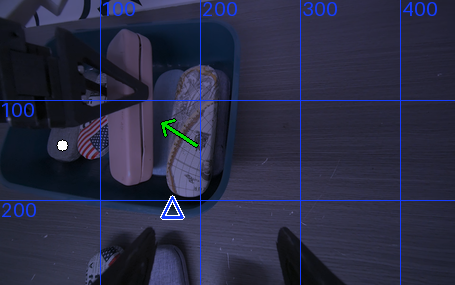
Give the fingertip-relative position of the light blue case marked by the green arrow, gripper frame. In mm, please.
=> left 84 millimetres, then up 9 millimetres, then forward 156 millimetres
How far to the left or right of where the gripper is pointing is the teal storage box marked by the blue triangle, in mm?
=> left 54 millimetres
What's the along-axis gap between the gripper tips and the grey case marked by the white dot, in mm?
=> about 169 millimetres
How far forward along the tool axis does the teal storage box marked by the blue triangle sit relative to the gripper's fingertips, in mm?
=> about 67 millimetres
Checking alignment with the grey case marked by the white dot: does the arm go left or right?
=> left
